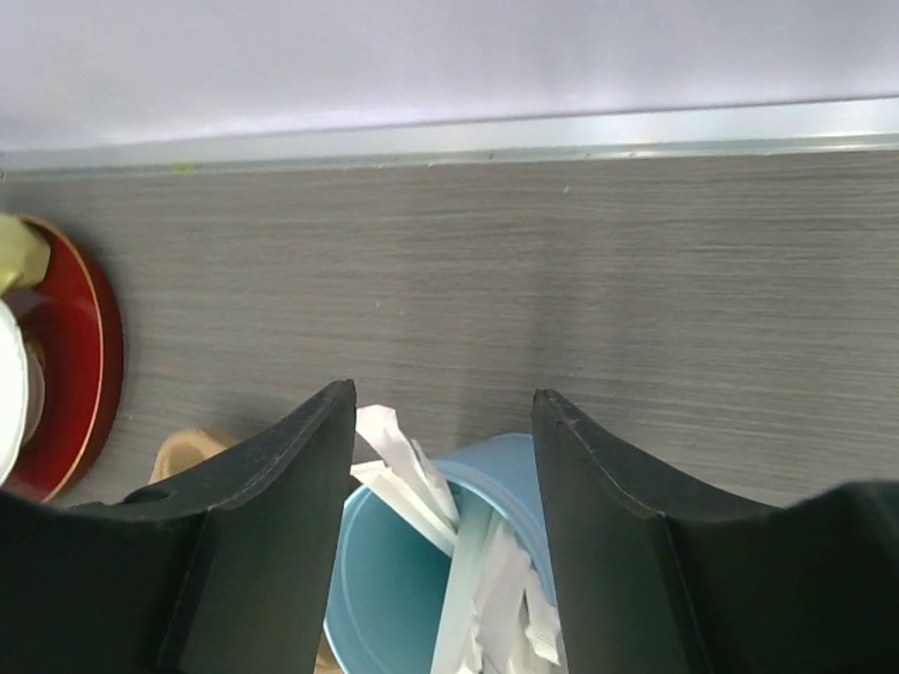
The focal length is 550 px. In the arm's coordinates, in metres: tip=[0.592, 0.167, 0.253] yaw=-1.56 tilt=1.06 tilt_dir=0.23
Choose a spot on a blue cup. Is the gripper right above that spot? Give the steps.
Blue cup: at (388, 582)
Where the gripper would land: (573, 412)
Gap right in the image ≈ -0.075 m
Gap up in the image ≈ -0.085 m
Image right, in the arm's axes = (cos(yaw), sin(yaw)) = (cos(-1.56), sin(-1.56)) = (0.011, -1.000)
Image up, in the arm's axes = (-sin(yaw), cos(yaw)) = (1.000, 0.011)
Move = gap right · image right + gap up · image up = -0.075 · (0.011, -1.000) + (-0.085) · (1.000, 0.011) = (-0.086, 0.074) m
Target = tip + move = (0.592, 0.167) + (-0.086, 0.074) = (0.506, 0.241) m
Distance to move = √((-0.086)² + 0.074²) = 0.113 m
Lined up (within 0.02 m)? 0.113 ≥ 0.02, so no
